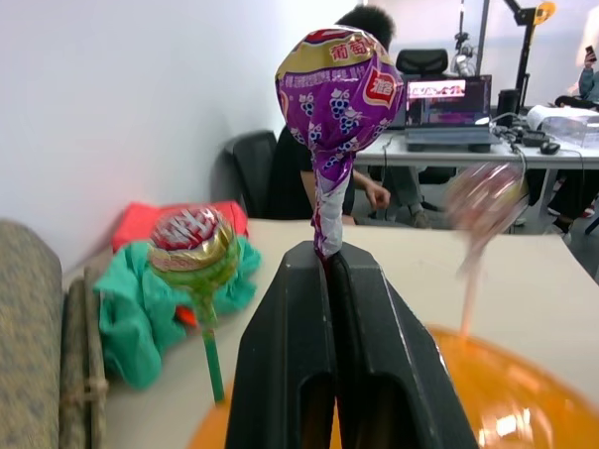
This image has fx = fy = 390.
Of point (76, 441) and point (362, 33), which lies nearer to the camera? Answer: Point (362, 33)
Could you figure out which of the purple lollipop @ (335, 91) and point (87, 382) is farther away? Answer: Point (87, 382)
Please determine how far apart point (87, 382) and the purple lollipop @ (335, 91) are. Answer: 14.1 inches
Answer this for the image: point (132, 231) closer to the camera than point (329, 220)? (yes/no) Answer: No
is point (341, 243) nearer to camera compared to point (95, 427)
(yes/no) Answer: Yes
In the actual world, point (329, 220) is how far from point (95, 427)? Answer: 12.5 inches
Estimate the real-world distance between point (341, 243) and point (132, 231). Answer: 24.4 inches
